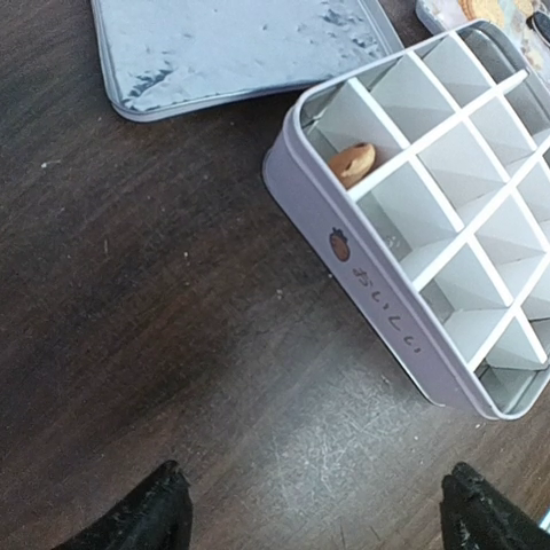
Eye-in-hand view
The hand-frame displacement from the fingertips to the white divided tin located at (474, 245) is 2.9 in right, 1.4 in up and 3.9 in forward.
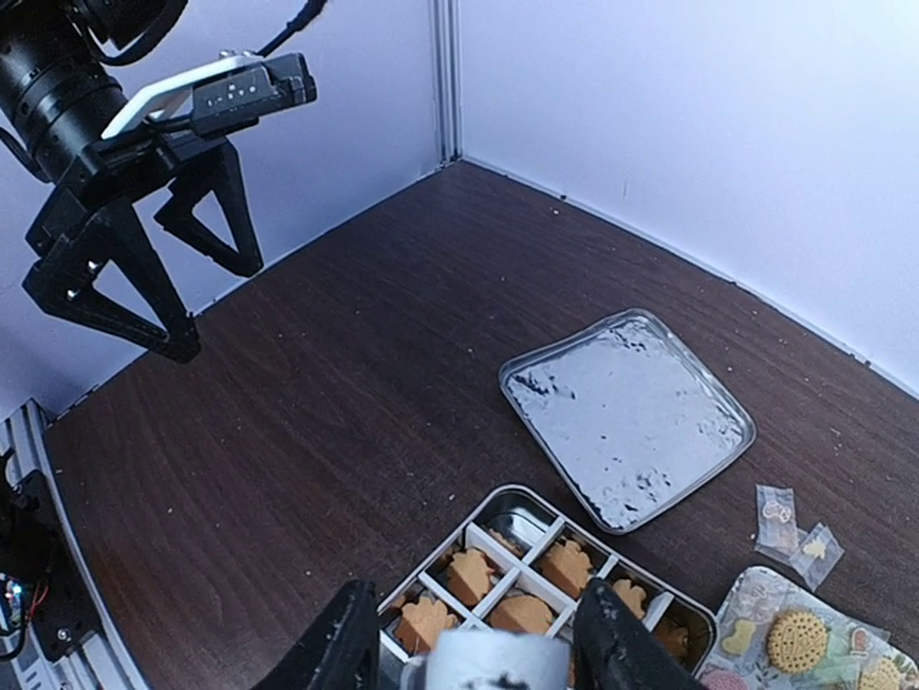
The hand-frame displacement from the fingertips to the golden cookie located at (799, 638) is 9.4 in right, 8.2 in down and 3.1 in forward.
